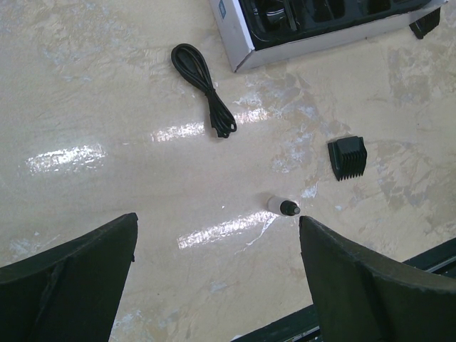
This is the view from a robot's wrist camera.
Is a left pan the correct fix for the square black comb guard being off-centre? no
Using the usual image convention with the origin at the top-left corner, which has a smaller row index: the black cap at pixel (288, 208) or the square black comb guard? the square black comb guard
